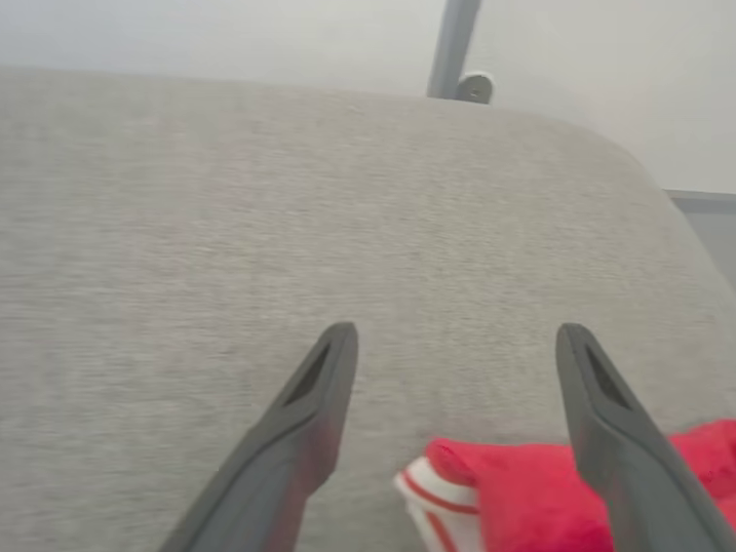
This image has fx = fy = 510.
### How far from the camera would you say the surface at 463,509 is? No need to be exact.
0.18 meters

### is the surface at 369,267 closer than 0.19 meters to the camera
No

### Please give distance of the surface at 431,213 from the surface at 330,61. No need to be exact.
0.29 meters

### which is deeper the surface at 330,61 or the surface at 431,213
The surface at 330,61

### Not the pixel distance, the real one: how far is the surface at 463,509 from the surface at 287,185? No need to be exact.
0.18 meters

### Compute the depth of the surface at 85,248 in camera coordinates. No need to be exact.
0.23 meters

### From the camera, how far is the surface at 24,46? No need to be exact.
0.45 meters

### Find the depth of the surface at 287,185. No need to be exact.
0.27 meters

